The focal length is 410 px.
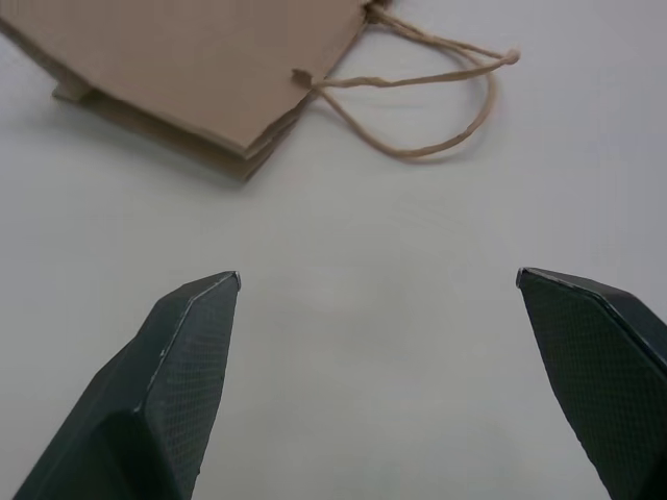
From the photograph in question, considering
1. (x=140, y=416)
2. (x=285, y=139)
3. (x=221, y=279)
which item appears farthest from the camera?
(x=285, y=139)

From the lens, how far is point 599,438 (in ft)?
0.234

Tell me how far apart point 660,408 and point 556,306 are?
29mm

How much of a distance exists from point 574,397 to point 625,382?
0.016 meters

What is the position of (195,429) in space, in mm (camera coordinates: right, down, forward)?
(-23, 30, 69)

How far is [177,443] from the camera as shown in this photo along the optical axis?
63 millimetres

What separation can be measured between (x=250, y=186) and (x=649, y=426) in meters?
0.161

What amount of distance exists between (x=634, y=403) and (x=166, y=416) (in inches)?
2.81

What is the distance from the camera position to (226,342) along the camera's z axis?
9.1 centimetres

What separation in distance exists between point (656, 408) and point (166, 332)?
0.074 meters

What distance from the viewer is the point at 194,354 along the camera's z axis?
71 mm

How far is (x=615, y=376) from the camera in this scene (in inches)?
2.64

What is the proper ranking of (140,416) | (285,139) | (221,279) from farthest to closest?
1. (285,139)
2. (221,279)
3. (140,416)

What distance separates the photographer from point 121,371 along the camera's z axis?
6.0 cm

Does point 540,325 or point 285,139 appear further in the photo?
point 285,139

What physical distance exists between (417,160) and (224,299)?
128 mm

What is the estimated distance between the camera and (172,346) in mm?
64

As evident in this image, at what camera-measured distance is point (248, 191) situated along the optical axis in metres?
0.185

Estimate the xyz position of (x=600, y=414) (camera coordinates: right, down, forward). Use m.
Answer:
(0.047, 0.028, 0.071)

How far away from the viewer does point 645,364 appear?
0.200 feet

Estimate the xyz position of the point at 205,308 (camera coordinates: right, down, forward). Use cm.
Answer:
(-2.4, 1.1, 7.7)

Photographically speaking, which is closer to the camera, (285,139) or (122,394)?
(122,394)
